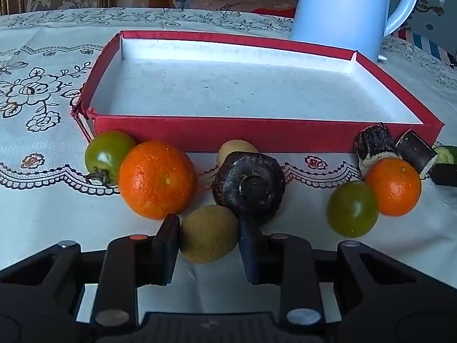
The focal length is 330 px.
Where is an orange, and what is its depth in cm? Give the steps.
Pixel: (157, 181)
Endpoints: (123, 161), (189, 200)
Span in pixels = sqrt((189 - 123)^2 + (200 - 161)^2) = 77 px
Physical span: about 4.2 cm
Depth = focal length * physical span / span in pixels = 330 * 4.2 / 77 = 18.0 cm
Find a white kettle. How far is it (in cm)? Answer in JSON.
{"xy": [343, 4], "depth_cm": 41.2}
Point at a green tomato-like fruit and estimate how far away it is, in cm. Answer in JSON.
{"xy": [353, 206], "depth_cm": 17.6}
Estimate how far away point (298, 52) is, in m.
0.40
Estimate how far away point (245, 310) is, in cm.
14.3
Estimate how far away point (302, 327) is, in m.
0.06
